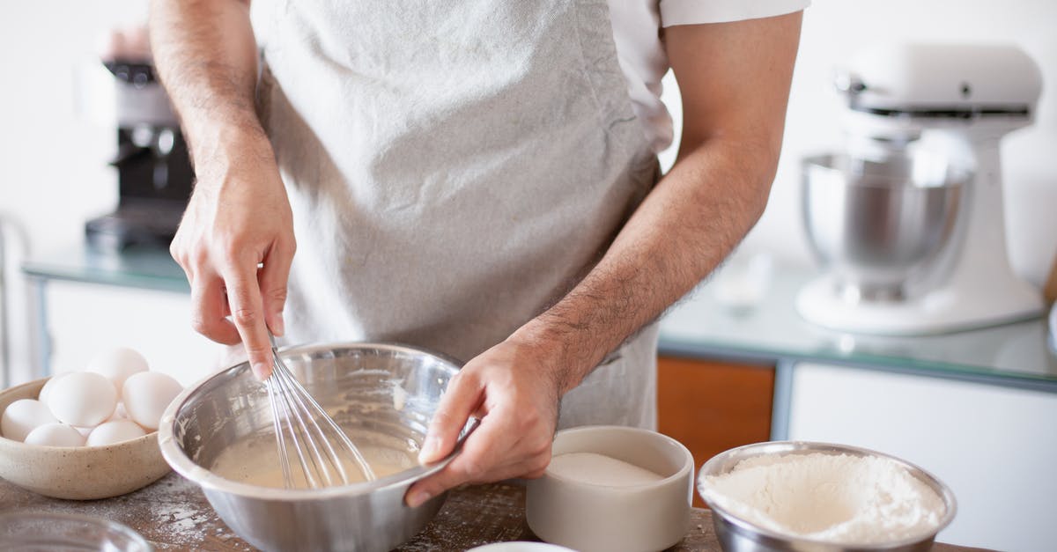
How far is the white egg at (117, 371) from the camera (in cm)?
85.6
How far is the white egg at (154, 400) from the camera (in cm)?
79.7
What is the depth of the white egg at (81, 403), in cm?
77.5
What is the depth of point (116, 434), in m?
0.766
